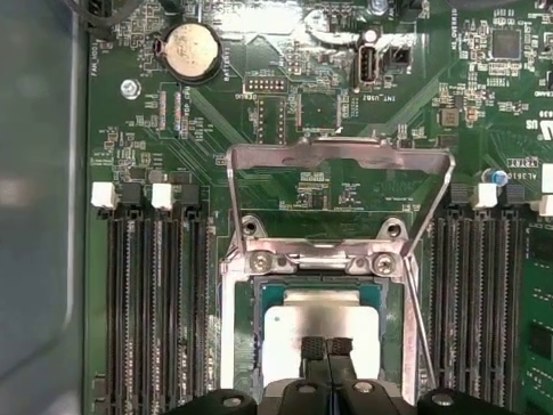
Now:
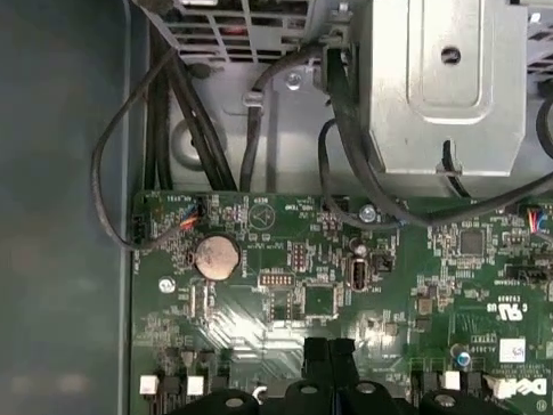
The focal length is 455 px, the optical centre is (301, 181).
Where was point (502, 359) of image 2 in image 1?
[545, 189]
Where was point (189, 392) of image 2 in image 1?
[155, 205]
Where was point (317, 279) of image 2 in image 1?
[316, 84]
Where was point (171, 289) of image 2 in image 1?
[136, 93]
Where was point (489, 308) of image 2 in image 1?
[529, 125]
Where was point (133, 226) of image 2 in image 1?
[88, 6]
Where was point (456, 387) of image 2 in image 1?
[493, 202]
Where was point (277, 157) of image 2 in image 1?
out of view
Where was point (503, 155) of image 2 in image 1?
out of view
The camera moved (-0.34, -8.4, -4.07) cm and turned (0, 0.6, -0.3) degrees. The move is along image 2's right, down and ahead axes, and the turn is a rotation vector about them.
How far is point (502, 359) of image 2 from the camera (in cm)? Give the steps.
Same point in image 1: (545, 189)
Lens distortion: small
Corrected for the turn = (545, 189) rotated by (0, -0.6, 0.3) degrees = (539, 190)
Parallax in y = 190 - 359 = -169 px
Pixels from centre = 190 - 181 = 9 px
Depth = (focal length * move down - pixels from centre * move ahead) / parallax = (455 * (-8.4) - 9 * (-4.07)) / (-169) = (-3822 - (-36.63)) / (-169) = -3785.37 / (-169) = 22.4 cm
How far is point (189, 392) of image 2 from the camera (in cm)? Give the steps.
Same point in image 1: (155, 205)
Lens distortion: small
Corrected for the turn = (155, 205) rotated by (0, -0.6, 0.3) degrees = (150, 204)
Parallax in y = 204 - 392 = -188 px
Pixels from centre = 204 - 181 = 23 px
Depth = (focal length * move down - pixels from centre * move ahead) / parallax = (455 * (-8.4) - 23 * (-4.07)) / (-188) = (-3822 - (-93.61)) / (-188) = -3728.39 / (-188) = 19.8 cm
